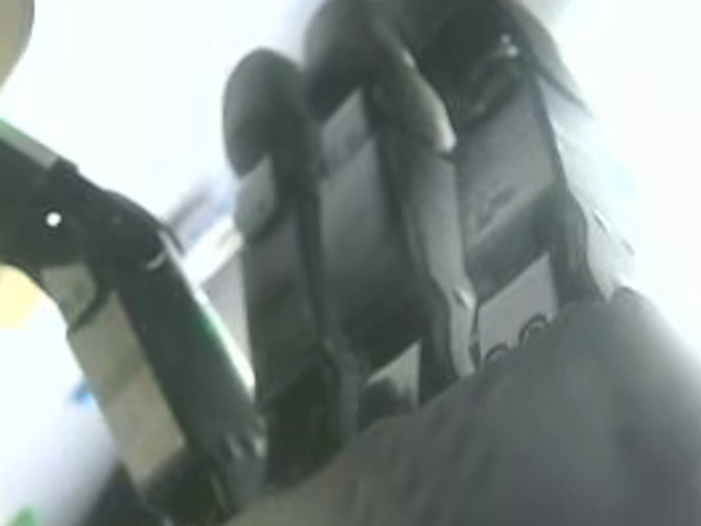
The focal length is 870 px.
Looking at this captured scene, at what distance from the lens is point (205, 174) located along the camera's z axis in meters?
0.37

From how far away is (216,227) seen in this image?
1.288ft

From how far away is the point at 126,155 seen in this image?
11.74 inches

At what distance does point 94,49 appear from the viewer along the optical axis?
0.24 meters

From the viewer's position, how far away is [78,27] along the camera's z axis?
22.3 centimetres

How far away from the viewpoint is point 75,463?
54.2 cm

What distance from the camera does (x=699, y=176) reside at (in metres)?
0.36
